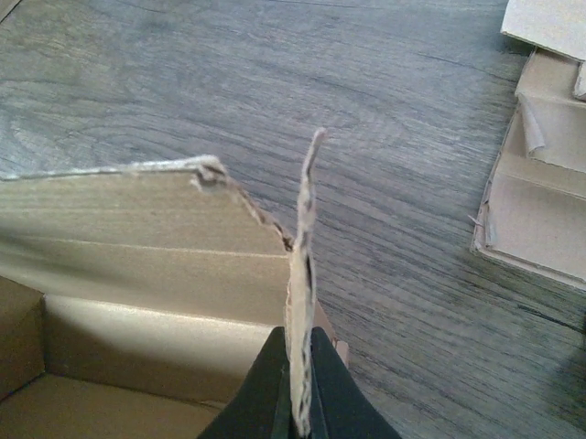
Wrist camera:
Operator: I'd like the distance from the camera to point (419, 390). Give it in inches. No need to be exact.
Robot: 7 in
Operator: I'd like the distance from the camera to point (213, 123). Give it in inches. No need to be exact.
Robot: 10 in
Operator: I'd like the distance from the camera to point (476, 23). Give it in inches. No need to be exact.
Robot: 10 in
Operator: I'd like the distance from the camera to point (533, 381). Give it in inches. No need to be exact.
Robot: 6 in
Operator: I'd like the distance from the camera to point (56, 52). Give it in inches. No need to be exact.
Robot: 14 in
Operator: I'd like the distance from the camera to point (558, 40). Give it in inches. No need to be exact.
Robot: 8 in
